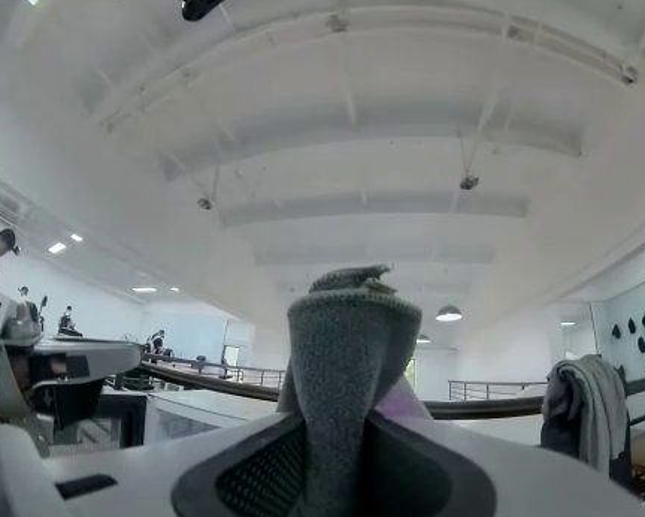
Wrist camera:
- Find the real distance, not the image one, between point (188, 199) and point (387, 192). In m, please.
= 3.16
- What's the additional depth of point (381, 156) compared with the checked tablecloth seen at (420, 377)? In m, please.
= not in the image
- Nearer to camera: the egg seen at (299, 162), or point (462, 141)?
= not in the image
